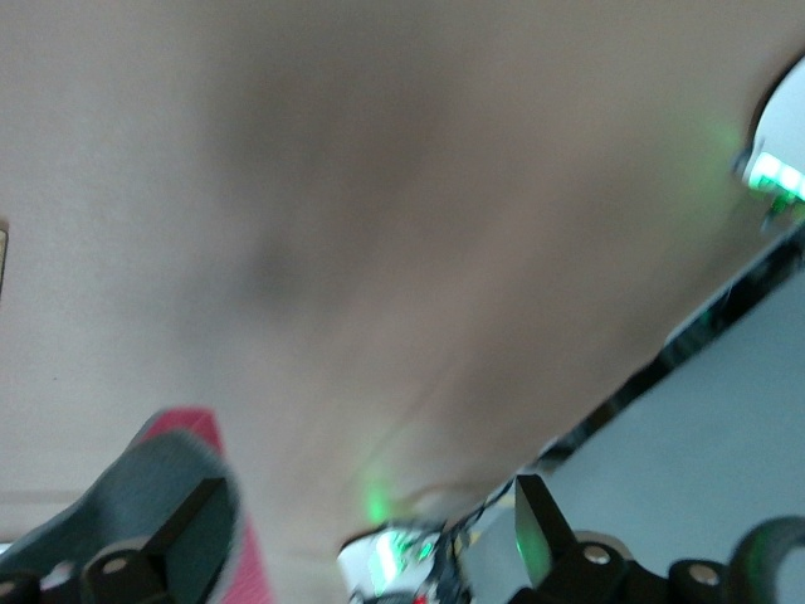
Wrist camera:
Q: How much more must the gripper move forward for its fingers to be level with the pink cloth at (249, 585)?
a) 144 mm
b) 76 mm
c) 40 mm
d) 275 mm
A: c
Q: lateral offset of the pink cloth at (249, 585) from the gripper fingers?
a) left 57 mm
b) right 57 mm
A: a
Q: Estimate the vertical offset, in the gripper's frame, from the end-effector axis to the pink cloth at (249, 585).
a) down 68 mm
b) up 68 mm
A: a
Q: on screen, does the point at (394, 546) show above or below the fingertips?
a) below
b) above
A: a
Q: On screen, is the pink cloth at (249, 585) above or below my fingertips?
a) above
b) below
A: b
